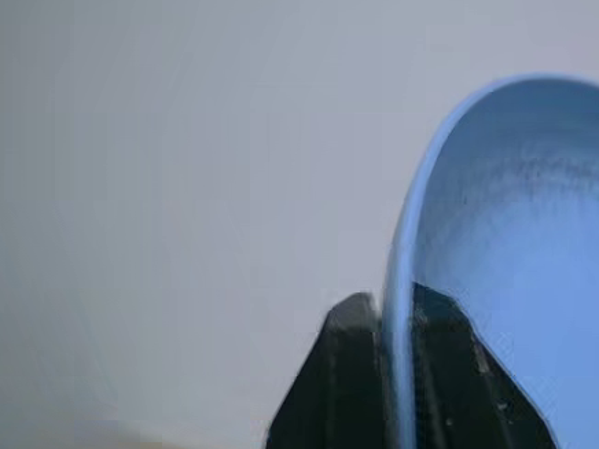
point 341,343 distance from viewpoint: 0.071 meters
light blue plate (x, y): 585,350
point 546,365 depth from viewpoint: 0.132 meters
